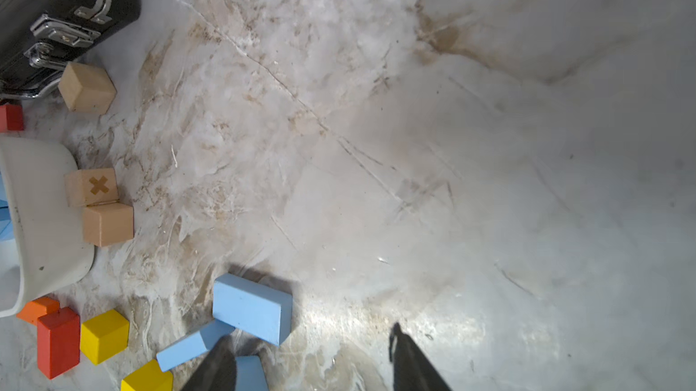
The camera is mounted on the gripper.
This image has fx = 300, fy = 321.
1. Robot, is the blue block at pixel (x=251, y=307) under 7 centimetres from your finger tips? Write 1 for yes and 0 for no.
0
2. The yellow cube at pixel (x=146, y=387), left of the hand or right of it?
left
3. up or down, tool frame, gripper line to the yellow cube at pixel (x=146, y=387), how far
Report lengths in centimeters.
18.0 centimetres down
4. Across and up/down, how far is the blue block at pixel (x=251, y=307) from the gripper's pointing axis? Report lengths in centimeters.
4.5 centimetres left, 8.0 centimetres down
